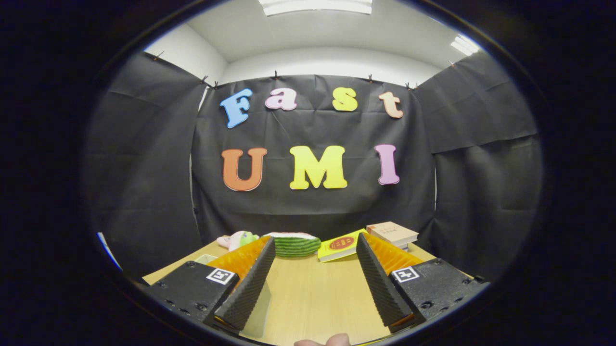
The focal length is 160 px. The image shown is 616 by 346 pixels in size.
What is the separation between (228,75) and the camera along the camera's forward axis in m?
0.97

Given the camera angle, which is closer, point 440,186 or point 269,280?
point 269,280

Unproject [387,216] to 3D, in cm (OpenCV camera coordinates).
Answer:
(50.6, 31.9, 92.2)

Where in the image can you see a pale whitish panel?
[259,308]

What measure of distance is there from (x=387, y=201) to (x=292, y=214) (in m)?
0.62

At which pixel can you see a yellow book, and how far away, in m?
(340, 245), 0.658 m

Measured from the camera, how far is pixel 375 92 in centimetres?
94.5

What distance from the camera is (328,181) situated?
0.94 metres

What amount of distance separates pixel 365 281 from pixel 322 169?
73.4 cm

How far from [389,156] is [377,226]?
1.679 feet

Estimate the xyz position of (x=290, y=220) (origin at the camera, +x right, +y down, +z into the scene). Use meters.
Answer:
(-0.133, 0.326, 0.912)

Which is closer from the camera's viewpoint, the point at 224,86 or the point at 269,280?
the point at 269,280

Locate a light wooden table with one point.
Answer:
(317,298)

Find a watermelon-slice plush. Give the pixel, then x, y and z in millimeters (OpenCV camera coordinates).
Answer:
(295, 244), at (-75, 358, 627)

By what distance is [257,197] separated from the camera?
3.012 feet

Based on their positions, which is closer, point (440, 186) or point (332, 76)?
point (440, 186)

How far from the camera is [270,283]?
0.41 m

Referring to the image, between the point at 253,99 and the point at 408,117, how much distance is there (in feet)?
3.76

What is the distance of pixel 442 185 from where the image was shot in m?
0.78

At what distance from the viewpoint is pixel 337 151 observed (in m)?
0.95

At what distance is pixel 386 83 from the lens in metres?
0.93
